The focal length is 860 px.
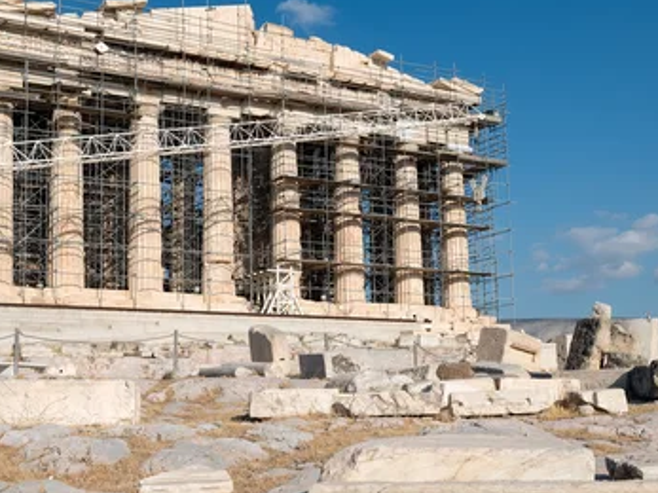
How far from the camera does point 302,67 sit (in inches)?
1351

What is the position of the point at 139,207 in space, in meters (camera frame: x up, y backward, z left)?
(1.34, -29.36, 6.52)

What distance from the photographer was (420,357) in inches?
762

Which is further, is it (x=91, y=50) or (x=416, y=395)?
(x=91, y=50)

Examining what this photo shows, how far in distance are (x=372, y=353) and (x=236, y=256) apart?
57.2 ft

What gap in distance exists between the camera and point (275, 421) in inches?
422

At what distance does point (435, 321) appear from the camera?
112 feet

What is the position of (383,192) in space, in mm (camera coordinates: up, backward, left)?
(2194, -35714, -2214)

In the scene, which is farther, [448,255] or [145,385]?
[448,255]

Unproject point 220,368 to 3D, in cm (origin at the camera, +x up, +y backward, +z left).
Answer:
(-231, -1610, 204)

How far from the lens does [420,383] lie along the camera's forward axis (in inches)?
446

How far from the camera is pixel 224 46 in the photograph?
32426mm

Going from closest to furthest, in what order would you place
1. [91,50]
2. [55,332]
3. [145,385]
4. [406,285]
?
[145,385], [55,332], [91,50], [406,285]

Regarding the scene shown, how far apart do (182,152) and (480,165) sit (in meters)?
15.2

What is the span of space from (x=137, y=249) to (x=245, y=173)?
8934 millimetres

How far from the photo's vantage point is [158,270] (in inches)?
1153

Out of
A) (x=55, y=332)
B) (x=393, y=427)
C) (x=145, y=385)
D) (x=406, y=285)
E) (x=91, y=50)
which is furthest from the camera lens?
(x=406, y=285)

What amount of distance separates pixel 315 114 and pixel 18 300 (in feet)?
46.4

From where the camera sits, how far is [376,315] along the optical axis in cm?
3325

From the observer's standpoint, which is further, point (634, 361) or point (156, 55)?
point (156, 55)

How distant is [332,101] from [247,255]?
6.90 meters

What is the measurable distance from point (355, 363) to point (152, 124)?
644 inches

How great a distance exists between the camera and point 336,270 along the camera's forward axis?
3401 centimetres
